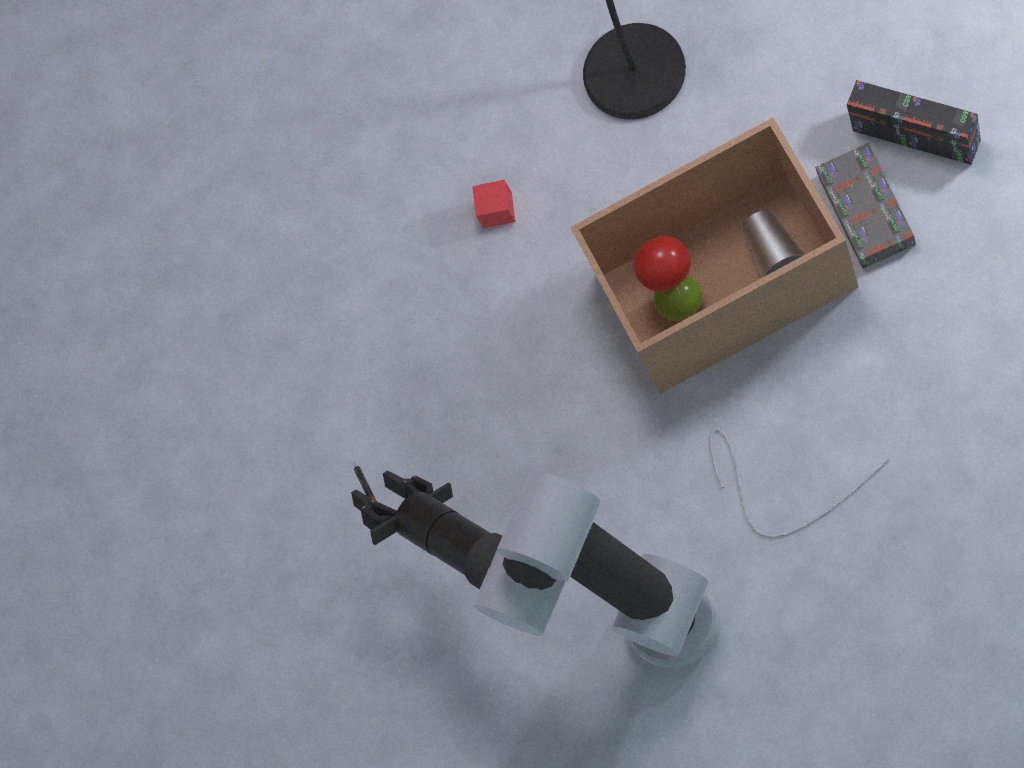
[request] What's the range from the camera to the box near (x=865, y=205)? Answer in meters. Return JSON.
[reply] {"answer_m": 3.35}
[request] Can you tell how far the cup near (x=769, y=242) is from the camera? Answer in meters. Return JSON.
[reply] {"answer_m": 3.33}
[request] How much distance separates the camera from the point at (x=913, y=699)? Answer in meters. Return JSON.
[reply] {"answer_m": 3.16}
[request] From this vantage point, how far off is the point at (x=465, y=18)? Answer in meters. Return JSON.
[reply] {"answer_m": 3.61}
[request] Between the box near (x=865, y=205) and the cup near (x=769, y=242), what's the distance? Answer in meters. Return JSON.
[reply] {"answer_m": 0.14}
